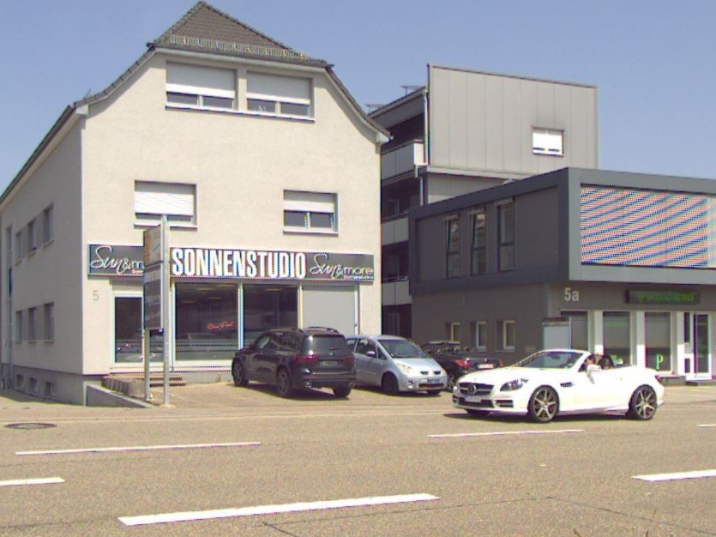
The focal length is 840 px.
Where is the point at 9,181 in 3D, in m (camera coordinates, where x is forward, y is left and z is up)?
(33.70, 14.50, 3.56)

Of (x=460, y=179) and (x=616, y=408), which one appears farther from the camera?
(x=460, y=179)

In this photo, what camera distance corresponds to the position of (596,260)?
3135 cm

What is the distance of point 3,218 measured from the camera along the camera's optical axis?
3670 cm

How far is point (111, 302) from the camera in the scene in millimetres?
23627

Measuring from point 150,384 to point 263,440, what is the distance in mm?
11390

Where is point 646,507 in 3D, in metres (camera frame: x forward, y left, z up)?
(7.46, -2.37, -1.93)

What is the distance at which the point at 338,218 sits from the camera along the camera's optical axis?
90.6 ft

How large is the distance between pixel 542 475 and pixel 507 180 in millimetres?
24995

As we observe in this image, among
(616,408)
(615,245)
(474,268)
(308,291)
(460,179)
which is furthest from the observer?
(460,179)

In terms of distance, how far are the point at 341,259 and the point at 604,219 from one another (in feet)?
32.9

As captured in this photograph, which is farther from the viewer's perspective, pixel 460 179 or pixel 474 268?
pixel 460 179

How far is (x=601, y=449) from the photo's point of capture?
36.8 ft

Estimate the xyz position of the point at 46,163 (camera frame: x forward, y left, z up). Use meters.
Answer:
(27.42, 10.44, 3.45)

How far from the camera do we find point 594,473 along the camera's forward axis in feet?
30.3

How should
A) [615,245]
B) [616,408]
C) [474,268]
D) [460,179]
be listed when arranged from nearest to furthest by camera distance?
1. [616,408]
2. [615,245]
3. [474,268]
4. [460,179]

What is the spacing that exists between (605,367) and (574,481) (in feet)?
26.5

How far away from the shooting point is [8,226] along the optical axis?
35.2m

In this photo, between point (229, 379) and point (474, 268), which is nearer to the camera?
point (229, 379)

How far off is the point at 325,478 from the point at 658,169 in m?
27.5

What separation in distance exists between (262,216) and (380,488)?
19.2 m

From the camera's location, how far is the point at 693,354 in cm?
3541

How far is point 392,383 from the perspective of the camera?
74.8ft
